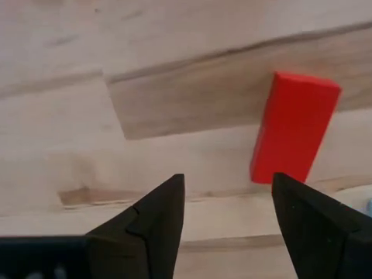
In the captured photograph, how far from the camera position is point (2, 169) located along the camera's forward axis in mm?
188

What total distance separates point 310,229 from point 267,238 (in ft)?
0.407

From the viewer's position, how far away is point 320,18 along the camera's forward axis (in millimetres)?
116

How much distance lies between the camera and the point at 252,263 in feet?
0.643

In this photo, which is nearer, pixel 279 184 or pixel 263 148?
pixel 279 184

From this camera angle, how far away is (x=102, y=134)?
0.532 feet

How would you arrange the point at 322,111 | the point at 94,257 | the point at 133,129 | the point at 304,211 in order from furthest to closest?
the point at 133,129 > the point at 322,111 > the point at 304,211 > the point at 94,257

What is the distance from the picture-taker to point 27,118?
0.165 metres

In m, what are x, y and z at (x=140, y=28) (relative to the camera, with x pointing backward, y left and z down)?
(-0.131, 0.023, -0.057)

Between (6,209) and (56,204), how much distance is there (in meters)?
0.044

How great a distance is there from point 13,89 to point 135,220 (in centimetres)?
13.7

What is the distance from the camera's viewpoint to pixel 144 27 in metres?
0.130

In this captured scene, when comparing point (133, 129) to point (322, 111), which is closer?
point (322, 111)

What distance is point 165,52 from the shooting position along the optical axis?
134 mm

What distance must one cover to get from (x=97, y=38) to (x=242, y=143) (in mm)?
99

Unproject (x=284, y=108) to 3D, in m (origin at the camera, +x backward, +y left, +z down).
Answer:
(-0.130, -0.052, -0.017)

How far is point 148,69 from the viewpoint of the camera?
0.140 metres

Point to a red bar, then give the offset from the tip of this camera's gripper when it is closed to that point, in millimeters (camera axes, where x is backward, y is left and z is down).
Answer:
(293, 126), offset (-26, -39, -26)
